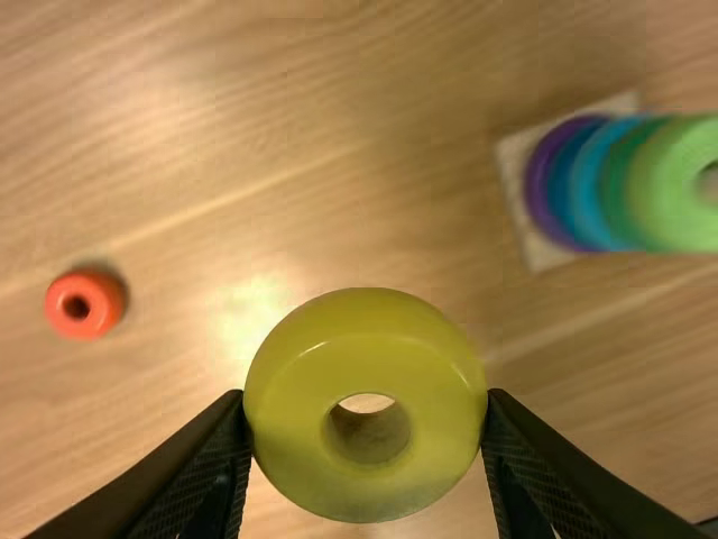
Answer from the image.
(1) From the camera's point of view, which is nearer: pixel column 349, row 457 or pixel column 210, row 47?
Solution: Pixel column 349, row 457
(2) At what distance from the camera does pixel column 601, row 373 appear in centimeters?
Solution: 30.2 cm
(3) Depth order question: does pixel column 421, row 475 come after pixel column 450, row 89 going away from the camera? Answer yes or no.
Solution: No
(4) What is the depth value of pixel column 654, row 387 in centimeters?
Solution: 30.6 cm
(5) Can you tell how far pixel column 371, row 401 is from the camera in centimeters?
Solution: 29.8 cm
(6) Please estimate how far pixel column 654, row 387 lies from pixel column 371, row 401. I need it in centimeters.
Solution: 20.0 cm
